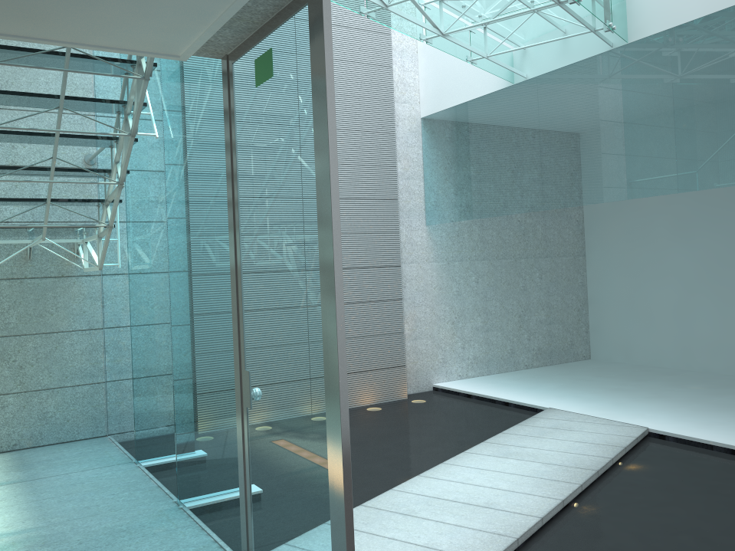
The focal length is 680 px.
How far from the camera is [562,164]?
5208 mm

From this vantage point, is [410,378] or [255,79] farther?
[410,378]

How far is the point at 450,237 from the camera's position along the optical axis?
6899 millimetres

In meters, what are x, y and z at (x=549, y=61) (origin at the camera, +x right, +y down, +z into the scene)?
(1.42, -1.67, 5.27)

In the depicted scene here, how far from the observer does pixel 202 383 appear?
3.11 meters

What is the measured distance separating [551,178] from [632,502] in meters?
2.66

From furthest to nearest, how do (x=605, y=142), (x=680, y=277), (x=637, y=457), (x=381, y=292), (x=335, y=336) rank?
(x=680, y=277), (x=381, y=292), (x=605, y=142), (x=637, y=457), (x=335, y=336)

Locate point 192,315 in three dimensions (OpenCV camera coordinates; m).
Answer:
(-0.82, 0.19, 3.20)

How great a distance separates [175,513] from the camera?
3419mm

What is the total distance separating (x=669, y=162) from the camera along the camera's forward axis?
4.44 meters

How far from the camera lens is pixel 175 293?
3422 millimetres

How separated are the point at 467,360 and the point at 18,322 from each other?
13.6 ft

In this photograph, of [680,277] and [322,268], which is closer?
[322,268]

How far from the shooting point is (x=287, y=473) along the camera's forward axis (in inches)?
92.0

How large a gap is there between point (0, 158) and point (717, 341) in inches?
254

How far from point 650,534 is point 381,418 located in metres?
2.78

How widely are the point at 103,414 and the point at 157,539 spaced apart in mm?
2299

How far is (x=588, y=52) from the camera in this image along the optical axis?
4.94 meters

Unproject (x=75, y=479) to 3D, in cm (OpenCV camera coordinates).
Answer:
(-174, 121, 407)

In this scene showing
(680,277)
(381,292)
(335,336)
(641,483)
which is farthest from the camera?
(680,277)

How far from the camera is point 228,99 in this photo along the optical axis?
8.72 ft

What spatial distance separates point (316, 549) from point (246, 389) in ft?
2.29

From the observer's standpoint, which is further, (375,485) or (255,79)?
(375,485)
